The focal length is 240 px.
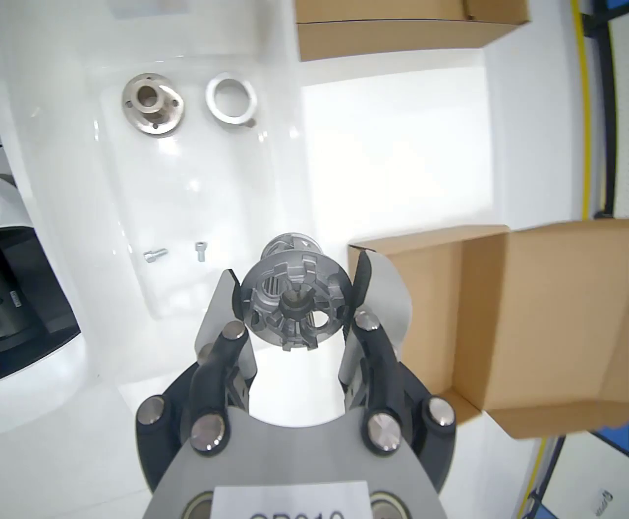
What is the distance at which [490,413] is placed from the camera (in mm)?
372

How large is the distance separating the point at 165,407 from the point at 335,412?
37.5 centimetres

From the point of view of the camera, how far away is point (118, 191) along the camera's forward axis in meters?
0.235

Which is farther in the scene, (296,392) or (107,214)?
(296,392)

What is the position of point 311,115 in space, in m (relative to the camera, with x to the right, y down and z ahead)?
(0.006, -0.172, 0.269)

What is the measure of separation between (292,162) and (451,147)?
240 mm

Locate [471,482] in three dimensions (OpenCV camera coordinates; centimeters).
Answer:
(118.1, 156.5, 154.9)

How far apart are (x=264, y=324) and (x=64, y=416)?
1162 mm

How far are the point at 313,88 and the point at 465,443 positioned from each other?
206.6 centimetres

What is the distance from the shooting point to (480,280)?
0.345 meters

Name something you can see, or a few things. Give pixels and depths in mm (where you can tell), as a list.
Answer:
- plain silver ring (232, 98)
- clear plastic bin (196, 196)
- round metal flange (153, 103): 218 mm

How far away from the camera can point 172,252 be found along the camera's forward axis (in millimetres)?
262

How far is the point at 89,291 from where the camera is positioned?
0.247 meters

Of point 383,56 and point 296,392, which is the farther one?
point 296,392

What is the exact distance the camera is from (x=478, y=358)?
1.222 ft

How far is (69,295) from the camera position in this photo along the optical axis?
0.243 m

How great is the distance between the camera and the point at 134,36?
0.683ft

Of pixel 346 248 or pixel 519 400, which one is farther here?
pixel 519 400
